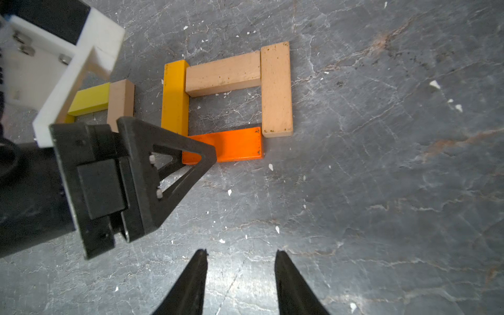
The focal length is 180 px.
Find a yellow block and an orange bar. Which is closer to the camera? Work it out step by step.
Yellow block: at (176, 97), depth: about 21.0 cm
Orange bar: at (239, 145), depth: about 17.9 cm
Compare the depths: 17.9 < 21.0
Answer: orange bar
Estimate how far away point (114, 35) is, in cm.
11.5
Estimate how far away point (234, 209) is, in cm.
18.6
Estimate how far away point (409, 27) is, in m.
0.163
